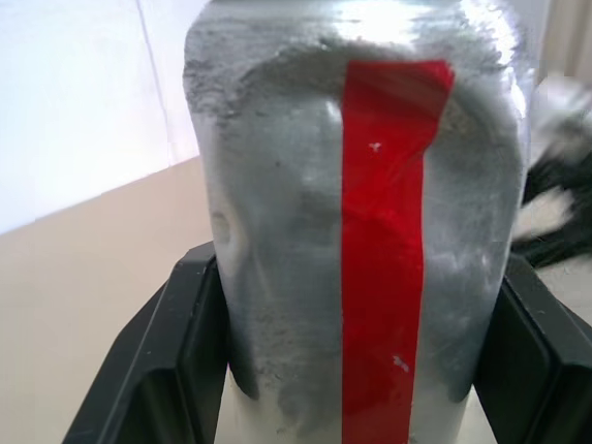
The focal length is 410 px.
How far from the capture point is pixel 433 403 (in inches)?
2.76

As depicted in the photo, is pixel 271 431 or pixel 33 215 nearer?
pixel 271 431

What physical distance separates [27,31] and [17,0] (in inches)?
1.28

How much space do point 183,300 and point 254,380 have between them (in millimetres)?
19

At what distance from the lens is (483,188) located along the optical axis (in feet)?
0.187

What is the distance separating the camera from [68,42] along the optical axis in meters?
0.523

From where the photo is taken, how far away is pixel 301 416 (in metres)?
0.071

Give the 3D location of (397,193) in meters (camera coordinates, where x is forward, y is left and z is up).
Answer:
(0.056, -0.014, 0.004)

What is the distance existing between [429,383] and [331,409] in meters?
0.017

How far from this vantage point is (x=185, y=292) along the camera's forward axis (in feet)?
0.230

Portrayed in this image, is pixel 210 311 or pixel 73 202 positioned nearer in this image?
pixel 210 311

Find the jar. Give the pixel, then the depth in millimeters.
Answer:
(356,236), 57 millimeters

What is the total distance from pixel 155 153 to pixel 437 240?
654mm

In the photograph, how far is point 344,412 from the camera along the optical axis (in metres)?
0.069

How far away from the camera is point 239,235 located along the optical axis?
0.199 feet

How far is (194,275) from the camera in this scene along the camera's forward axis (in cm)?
7.4

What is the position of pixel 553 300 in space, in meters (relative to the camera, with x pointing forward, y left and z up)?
(0.067, -0.043, -0.013)

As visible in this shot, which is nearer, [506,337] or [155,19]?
[506,337]
